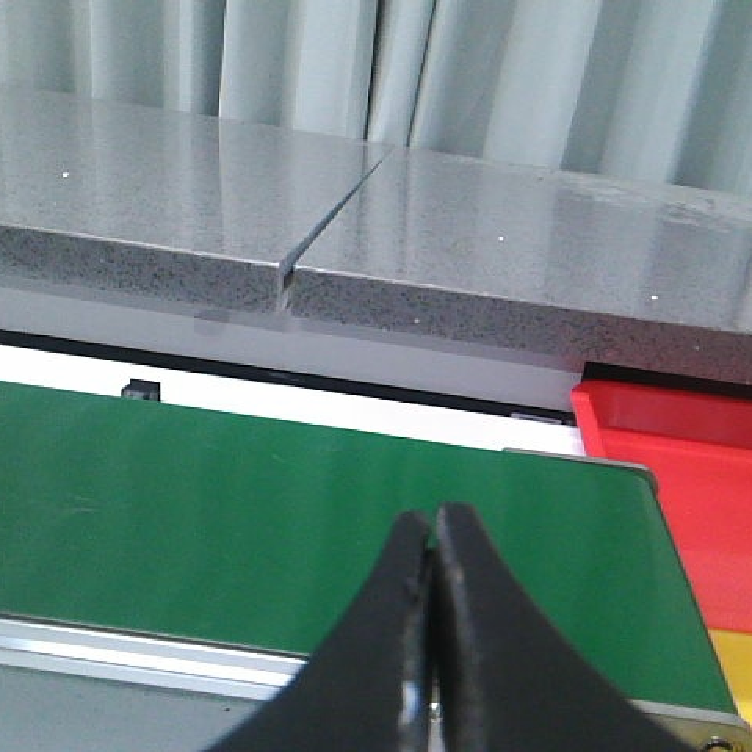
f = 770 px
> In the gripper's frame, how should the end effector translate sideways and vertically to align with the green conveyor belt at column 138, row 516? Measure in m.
left by 0.118 m / down by 0.095 m
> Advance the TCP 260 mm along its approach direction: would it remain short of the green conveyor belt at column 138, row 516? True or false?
false
